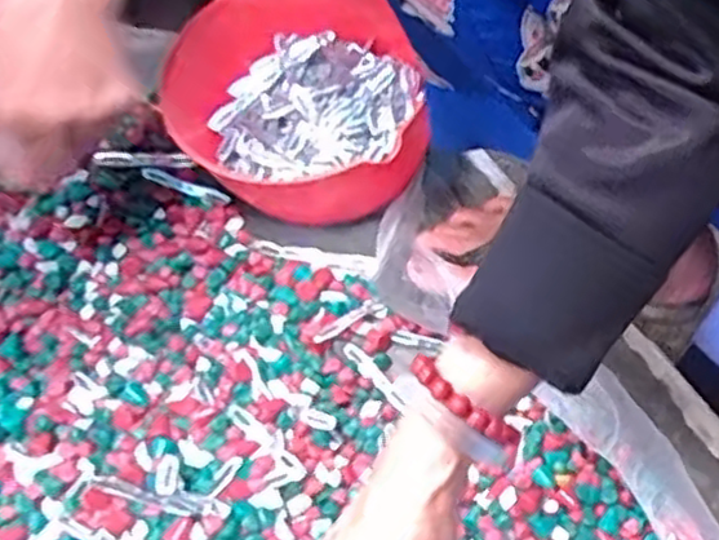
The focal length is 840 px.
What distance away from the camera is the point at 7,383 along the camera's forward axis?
0.649 m

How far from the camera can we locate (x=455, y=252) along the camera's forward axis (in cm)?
59.2

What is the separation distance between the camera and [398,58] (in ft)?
2.255

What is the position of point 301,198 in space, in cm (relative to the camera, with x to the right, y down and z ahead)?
(-3.4, -4.9, 62.7)

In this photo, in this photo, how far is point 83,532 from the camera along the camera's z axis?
542 mm

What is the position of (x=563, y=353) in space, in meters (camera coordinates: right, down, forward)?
(0.087, 0.035, 0.350)

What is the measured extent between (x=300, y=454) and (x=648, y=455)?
0.734ft

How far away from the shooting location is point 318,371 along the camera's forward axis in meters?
0.597

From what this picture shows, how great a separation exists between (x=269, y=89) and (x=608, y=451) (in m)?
0.383

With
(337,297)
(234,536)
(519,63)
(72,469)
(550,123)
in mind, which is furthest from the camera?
(337,297)

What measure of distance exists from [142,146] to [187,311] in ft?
0.475

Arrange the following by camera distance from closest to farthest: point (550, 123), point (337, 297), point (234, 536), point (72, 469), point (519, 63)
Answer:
1. point (550, 123)
2. point (519, 63)
3. point (234, 536)
4. point (72, 469)
5. point (337, 297)

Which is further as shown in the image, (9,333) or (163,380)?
(9,333)

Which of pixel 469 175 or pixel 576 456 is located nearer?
pixel 576 456

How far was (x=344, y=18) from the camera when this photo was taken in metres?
0.693

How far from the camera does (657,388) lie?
0.556 m

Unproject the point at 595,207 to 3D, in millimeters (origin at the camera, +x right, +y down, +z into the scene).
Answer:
(98, -27, 341)

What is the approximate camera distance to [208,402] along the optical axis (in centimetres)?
58.4

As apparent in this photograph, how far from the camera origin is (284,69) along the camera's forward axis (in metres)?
0.704

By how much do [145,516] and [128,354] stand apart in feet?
0.467

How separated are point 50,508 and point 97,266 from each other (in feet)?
0.612

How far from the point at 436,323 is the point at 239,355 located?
0.433 ft
